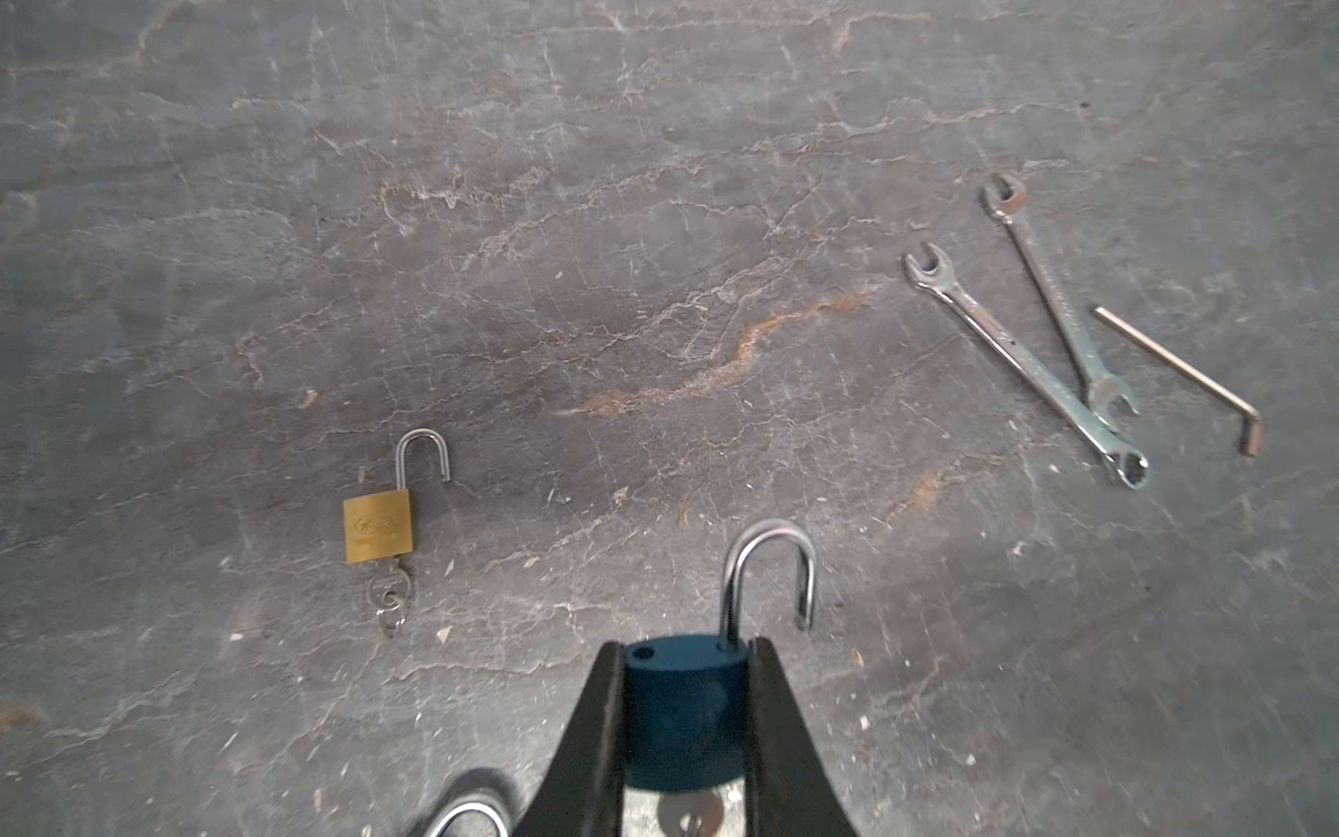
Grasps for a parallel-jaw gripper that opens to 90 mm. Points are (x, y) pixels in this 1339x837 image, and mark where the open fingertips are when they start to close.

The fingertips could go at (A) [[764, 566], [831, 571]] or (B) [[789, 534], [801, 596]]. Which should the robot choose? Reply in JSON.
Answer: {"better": "A", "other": "too_narrow"}

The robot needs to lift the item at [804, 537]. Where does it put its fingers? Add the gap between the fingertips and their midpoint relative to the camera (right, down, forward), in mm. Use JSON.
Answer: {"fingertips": [[757, 559], [829, 568]], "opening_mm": 34, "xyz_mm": [53, 68, 214]}

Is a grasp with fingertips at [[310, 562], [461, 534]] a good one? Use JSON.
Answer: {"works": true}

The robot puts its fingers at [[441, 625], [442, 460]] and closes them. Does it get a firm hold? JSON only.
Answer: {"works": false, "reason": "misses"}

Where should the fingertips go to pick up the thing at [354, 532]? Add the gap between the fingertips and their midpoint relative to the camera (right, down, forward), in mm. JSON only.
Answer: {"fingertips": [[326, 561], [446, 536]], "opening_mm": 46, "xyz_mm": [-121, 56, 194]}

